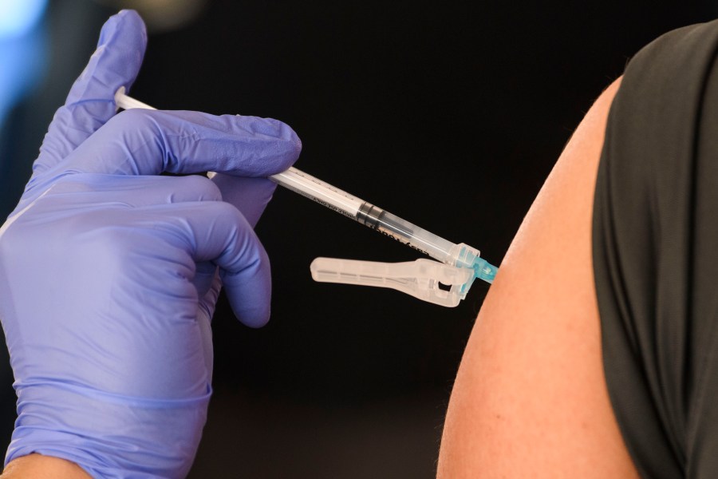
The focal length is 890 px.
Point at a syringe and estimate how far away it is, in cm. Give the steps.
Pixel: (367, 215)
Edges: (115, 97), (495, 273)
Apparent size = √((495 - 115)² + (273 - 97)²) = 419 px
Physical size ≈ 13.3 cm
Distance = focal length × physical size / apparent size = 890 × 13.3 / 419 = 28.3 cm
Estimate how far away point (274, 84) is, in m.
0.346
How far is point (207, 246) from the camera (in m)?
0.263
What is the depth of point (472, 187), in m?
0.339
